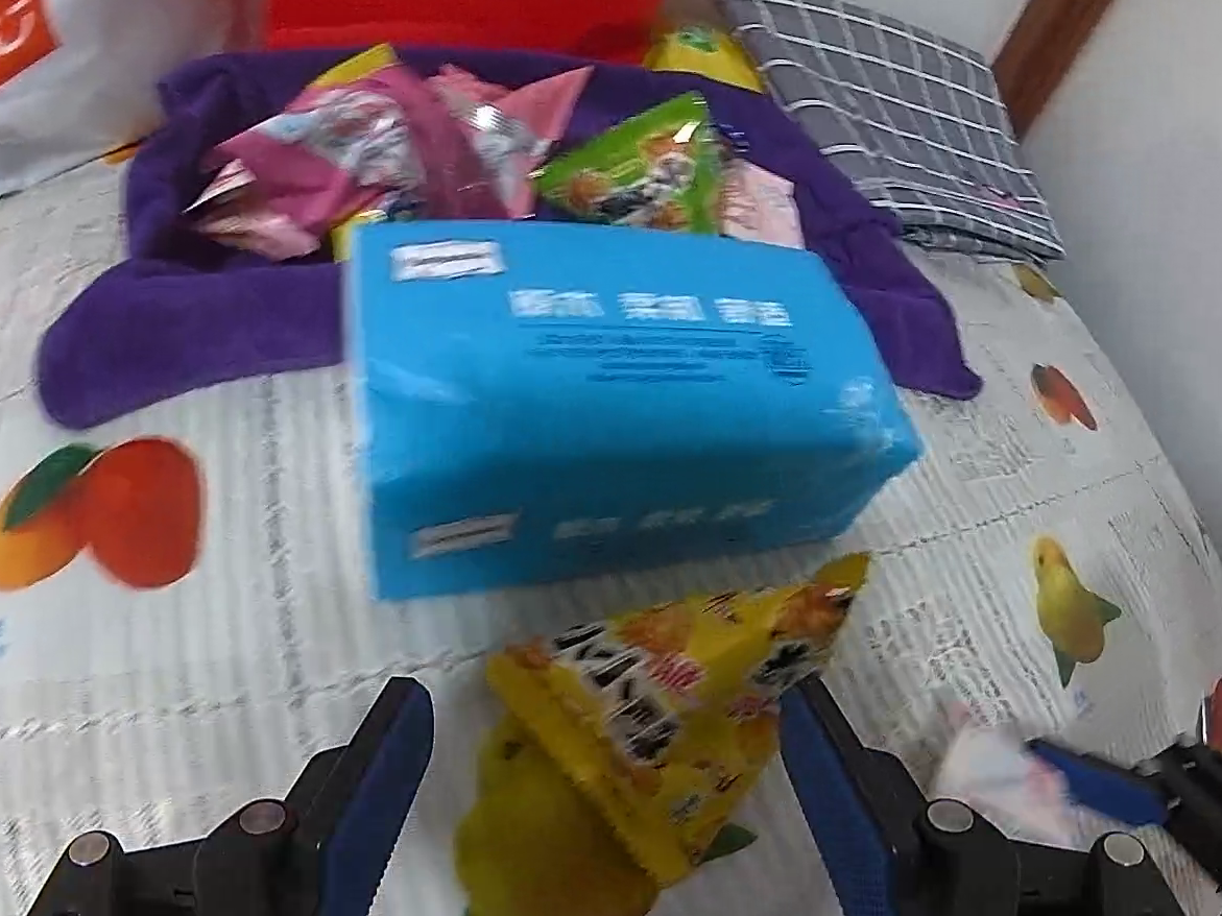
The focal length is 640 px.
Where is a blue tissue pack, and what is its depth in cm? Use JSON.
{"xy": [575, 400], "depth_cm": 13.3}
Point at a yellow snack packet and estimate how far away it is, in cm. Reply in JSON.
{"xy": [656, 705], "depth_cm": 13.6}
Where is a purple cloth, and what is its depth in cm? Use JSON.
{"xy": [187, 315], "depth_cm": 15.3}
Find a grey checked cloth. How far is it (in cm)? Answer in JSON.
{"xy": [906, 107], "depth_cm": 39.3}
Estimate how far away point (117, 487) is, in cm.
14.9
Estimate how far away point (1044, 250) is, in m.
0.430
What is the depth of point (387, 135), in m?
0.158
